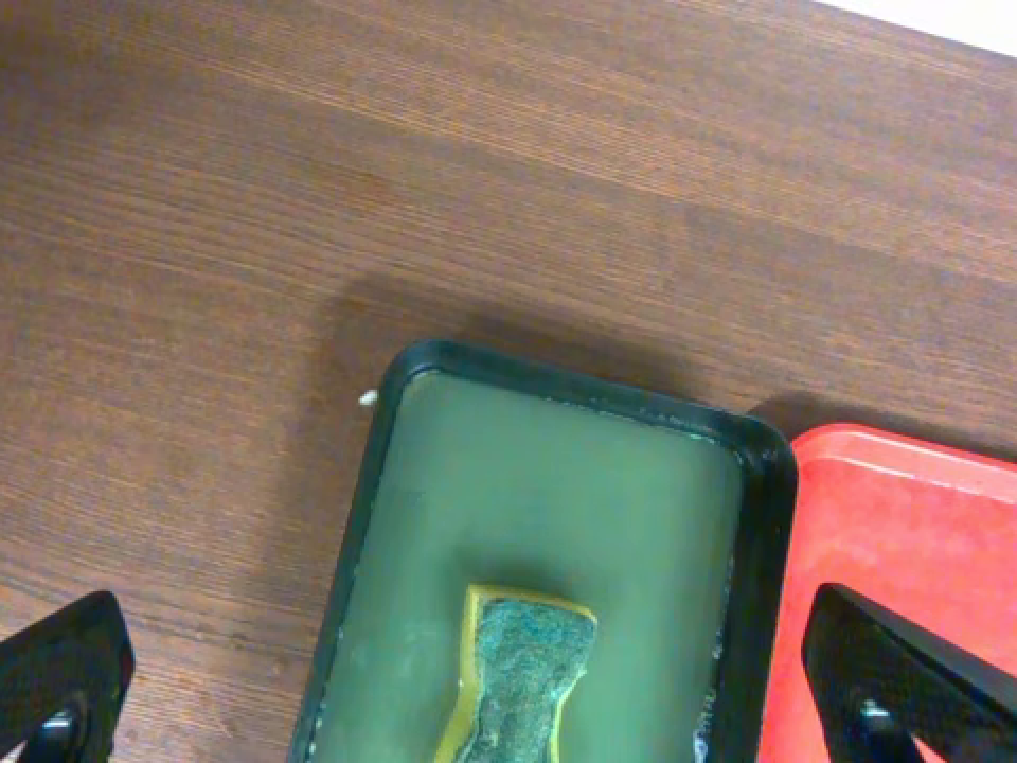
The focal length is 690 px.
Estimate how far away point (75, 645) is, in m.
0.08
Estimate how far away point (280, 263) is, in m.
0.34
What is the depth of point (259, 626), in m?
0.31
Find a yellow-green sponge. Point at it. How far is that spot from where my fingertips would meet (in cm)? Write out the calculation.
Where the fingertips would meet: pixel (466, 626), depth ≈ 9.5 cm
Yellow-green sponge: pixel (528, 632), depth ≈ 29.4 cm
Ahead = object depth - fingertip depth = 29.4 - 9.5 = 19.9 cm
Right of the fingertips ≈ 2.4 cm
Down from the fingertips ≈ 7.3 cm
Total distance = √(ahead² + right² + down²) = √(19.9² + 2.4² + 7.3²) = 21.3 cm
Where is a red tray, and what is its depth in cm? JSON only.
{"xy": [990, 547], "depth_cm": 34.9}
